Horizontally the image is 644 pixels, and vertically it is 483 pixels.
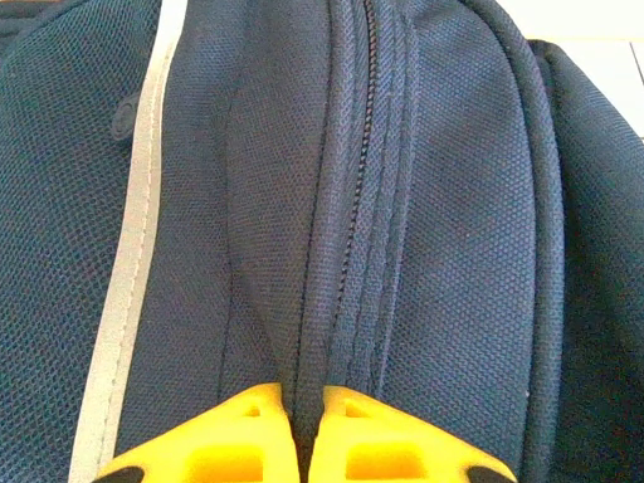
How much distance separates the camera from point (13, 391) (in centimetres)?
12.3

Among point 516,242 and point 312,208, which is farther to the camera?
point 516,242

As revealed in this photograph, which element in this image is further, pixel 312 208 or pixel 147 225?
pixel 147 225

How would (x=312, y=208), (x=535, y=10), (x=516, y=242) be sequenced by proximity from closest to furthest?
(x=312, y=208) < (x=516, y=242) < (x=535, y=10)

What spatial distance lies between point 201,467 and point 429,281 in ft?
0.21

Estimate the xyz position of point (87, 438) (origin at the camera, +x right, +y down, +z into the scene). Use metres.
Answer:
(-0.057, 0.048, 0.117)

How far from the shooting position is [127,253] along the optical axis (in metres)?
0.13

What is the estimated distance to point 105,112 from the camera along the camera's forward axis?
14.3 cm

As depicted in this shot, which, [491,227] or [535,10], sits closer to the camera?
[491,227]

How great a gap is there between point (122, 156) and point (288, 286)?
0.07m

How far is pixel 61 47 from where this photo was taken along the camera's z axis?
152 mm

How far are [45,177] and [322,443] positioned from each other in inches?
4.55

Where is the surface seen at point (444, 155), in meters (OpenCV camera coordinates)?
(0.030, -0.021, 0.125)

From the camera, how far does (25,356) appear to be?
0.13 m

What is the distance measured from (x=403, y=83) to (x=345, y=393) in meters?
0.07

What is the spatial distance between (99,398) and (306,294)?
65 millimetres

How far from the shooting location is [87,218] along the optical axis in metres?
0.13

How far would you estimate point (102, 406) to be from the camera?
11.8 centimetres

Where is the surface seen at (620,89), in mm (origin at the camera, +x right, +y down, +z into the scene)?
(262, -134, 449)

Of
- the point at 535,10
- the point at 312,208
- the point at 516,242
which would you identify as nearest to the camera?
the point at 312,208

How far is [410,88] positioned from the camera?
0.365ft

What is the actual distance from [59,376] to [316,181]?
0.279 ft

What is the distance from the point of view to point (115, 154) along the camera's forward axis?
13.9 cm
